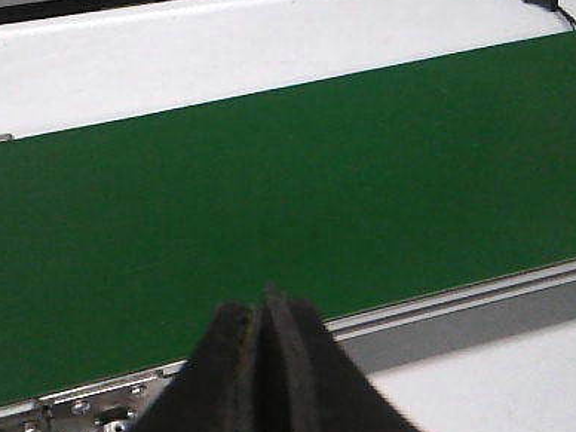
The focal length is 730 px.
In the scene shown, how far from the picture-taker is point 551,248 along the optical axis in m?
0.36

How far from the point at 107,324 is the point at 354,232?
125 millimetres

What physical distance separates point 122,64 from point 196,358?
45.4 centimetres

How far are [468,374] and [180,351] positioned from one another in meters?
0.16

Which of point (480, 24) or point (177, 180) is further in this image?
point (480, 24)

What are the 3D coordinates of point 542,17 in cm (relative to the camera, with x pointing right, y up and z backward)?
(19.5, 15.3, -56.5)

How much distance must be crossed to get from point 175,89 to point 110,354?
240mm

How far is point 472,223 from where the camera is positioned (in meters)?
0.37

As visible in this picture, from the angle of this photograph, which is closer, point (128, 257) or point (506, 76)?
point (128, 257)

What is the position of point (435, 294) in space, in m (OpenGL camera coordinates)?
(0.068, -0.036, -0.344)

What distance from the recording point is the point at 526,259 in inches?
14.00

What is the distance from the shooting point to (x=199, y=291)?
1.108 ft

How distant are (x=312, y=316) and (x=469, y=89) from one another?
338mm

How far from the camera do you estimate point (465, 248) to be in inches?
14.07

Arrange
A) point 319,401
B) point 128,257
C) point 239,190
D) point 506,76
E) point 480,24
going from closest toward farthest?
1. point 319,401
2. point 128,257
3. point 239,190
4. point 506,76
5. point 480,24

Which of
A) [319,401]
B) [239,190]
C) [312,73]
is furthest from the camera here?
[312,73]

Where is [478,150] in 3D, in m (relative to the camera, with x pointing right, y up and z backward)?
(0.102, 0.035, -0.393)

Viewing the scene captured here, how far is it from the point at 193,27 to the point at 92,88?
0.308 feet

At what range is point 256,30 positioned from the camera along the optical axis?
54.5 centimetres

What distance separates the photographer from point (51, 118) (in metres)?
0.48

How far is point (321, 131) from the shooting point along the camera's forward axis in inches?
15.64

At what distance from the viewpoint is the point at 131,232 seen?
13.97 inches

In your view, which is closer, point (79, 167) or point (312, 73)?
point (79, 167)
